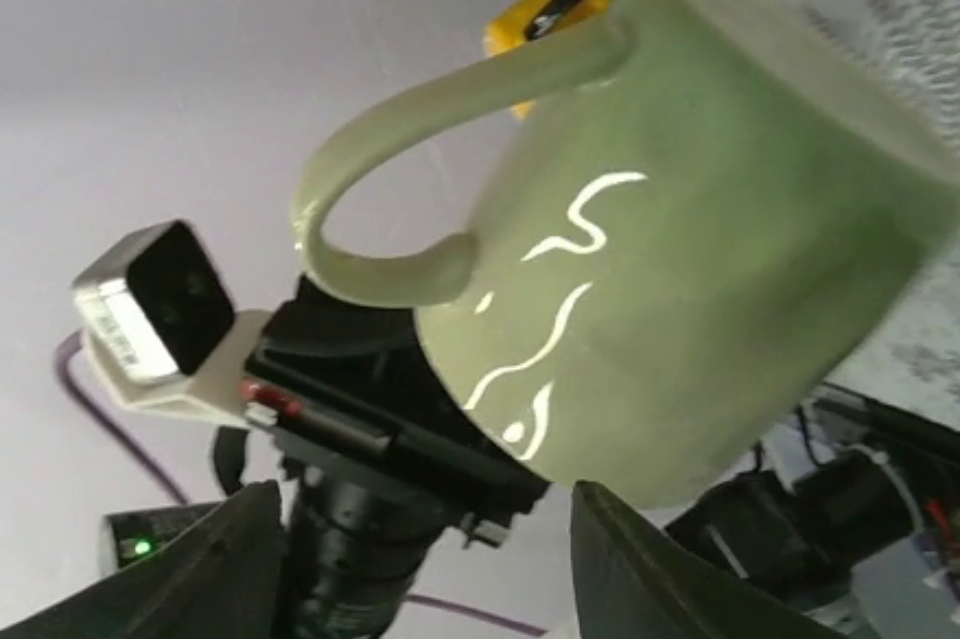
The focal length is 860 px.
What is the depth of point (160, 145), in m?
0.78
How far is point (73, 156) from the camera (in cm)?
77.8
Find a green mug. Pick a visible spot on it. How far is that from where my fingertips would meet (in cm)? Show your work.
Where the fingertips would meet: pixel (425, 496), depth ≈ 14.9 cm
Green mug: pixel (711, 206), depth ≈ 14.9 cm
Forward = object depth − fingertip depth = 14.9 − 14.9 = 0.0 cm
Right of the fingertips ≈ 5.0 cm
Down from the fingertips ≈ -5.0 cm
Distance = √(forward² + right² + down²) = √(0.0² + 5.0² + (-5.0)²) = 7.1 cm
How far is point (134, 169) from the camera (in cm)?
78.2
